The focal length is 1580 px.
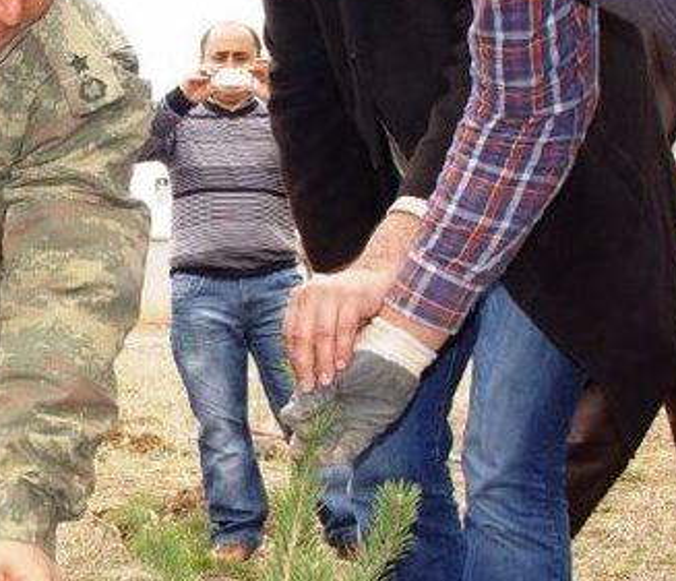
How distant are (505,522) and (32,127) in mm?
1102

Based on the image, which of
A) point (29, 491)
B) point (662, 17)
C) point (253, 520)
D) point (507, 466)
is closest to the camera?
point (662, 17)

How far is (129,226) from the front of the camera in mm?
2715

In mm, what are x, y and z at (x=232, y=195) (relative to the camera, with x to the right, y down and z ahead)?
(-425, -383, 6374)

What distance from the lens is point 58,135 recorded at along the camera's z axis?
108 inches

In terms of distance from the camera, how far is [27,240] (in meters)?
2.67

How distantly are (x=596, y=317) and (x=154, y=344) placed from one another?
2077 cm

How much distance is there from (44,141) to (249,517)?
350cm

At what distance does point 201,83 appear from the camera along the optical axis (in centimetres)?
648

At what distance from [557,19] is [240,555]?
12.8ft

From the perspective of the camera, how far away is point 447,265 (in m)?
2.48

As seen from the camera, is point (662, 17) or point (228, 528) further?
point (228, 528)

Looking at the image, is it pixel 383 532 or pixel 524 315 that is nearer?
pixel 383 532

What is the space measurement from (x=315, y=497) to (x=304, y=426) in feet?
0.36

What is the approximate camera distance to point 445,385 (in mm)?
3075

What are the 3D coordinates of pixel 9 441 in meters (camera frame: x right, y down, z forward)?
(-0.52, 0.24, 2.48)

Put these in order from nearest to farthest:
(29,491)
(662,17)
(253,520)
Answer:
(662,17) < (29,491) < (253,520)

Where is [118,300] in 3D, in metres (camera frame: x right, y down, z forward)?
(-0.37, 0.02, 2.65)

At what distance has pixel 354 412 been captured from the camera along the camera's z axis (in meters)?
2.45

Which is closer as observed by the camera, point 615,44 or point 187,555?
point 187,555

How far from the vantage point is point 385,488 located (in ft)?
7.01

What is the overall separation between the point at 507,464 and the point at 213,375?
350 centimetres

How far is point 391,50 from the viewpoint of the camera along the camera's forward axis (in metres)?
2.94
